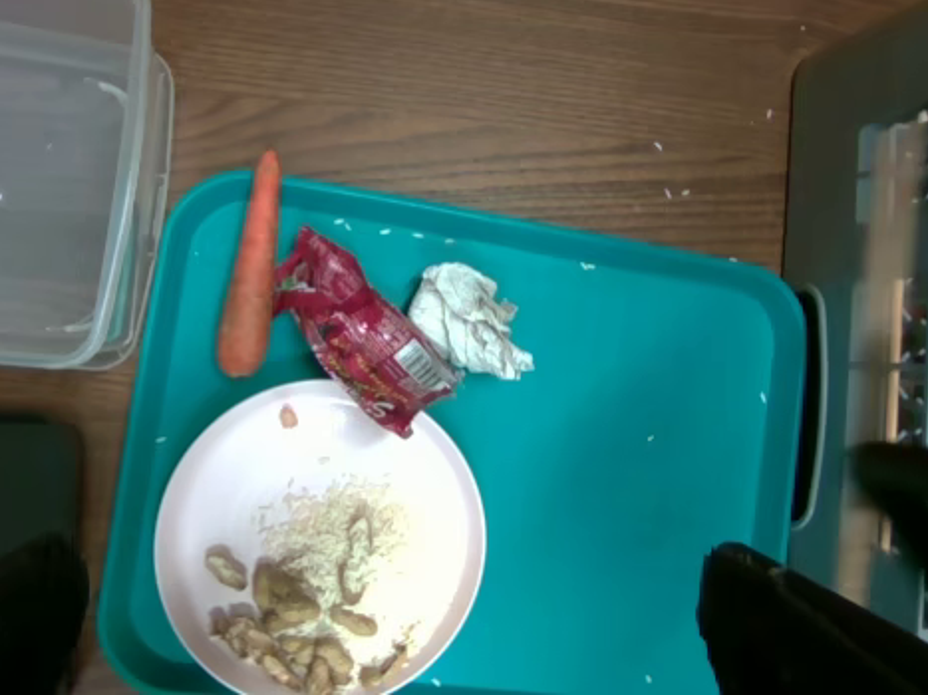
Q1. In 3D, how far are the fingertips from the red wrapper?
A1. 28 cm.

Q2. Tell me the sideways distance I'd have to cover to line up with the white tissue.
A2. Right: 4 cm.

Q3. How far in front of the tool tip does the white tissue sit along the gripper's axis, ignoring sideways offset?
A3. 26 cm.

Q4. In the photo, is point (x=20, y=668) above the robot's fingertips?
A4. No.

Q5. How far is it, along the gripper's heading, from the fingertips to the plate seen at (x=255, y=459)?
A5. 23 cm.

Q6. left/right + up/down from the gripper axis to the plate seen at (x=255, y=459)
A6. Left: 8 cm; down: 16 cm.

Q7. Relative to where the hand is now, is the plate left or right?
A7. Left.

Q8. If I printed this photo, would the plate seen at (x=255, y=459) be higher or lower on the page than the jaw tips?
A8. Higher.

